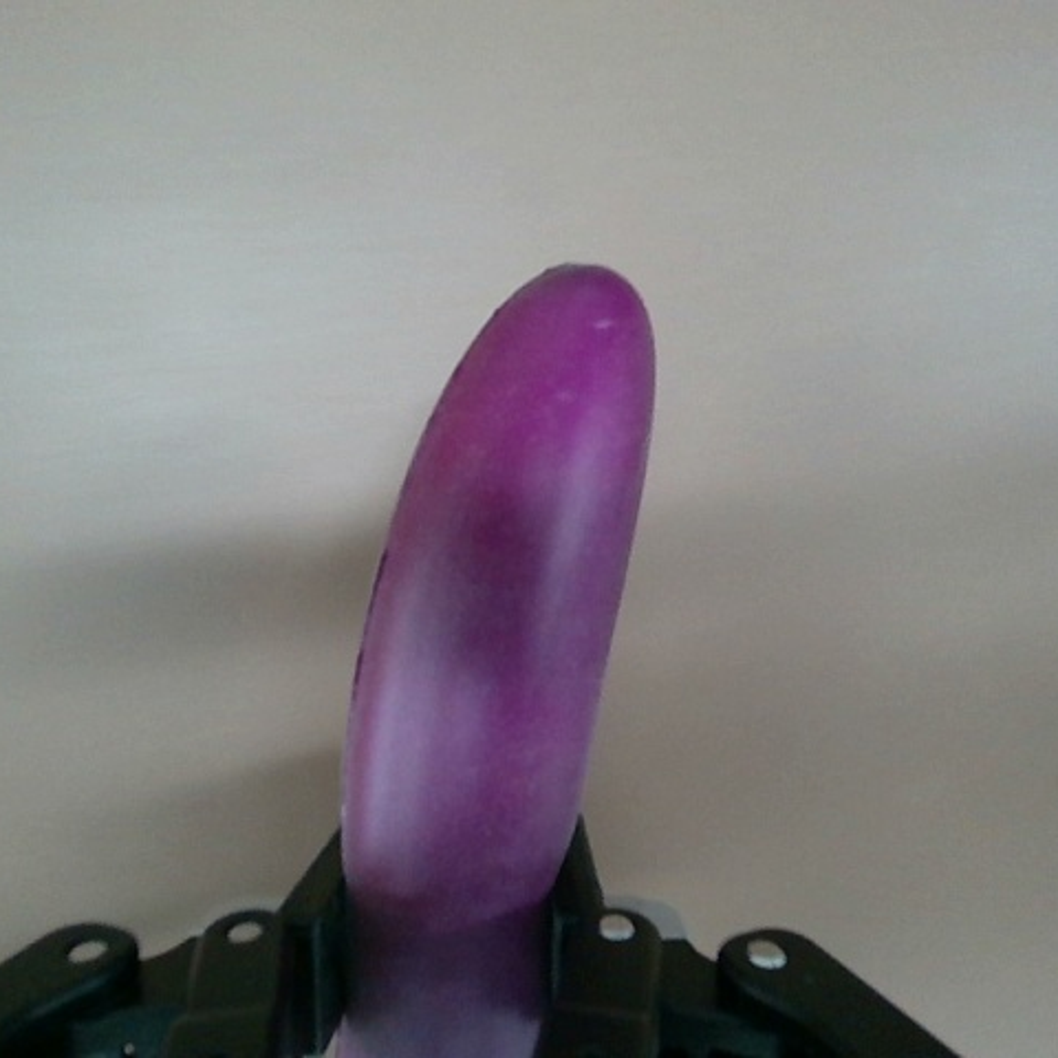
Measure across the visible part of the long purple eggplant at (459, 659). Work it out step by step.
Actual span ≈ 3.3 cm
Opposite edges: (362, 641), (600, 686)
Apparent span = √((600 - 362)² + (686 - 641)²) = 242 px
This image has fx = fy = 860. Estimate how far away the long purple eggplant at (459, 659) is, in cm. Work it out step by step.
Distance from the camera = focal length · actual span / apparent span = 860 · 3.3 / 242 = 11.7 cm
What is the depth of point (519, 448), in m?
0.10
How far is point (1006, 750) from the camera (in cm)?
26.1
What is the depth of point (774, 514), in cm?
24.0
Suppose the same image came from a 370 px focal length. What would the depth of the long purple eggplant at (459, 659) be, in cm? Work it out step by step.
Distance from the camera = focal length · actual span / apparent span = 370 · 3.3 / 242 = 5.0 cm
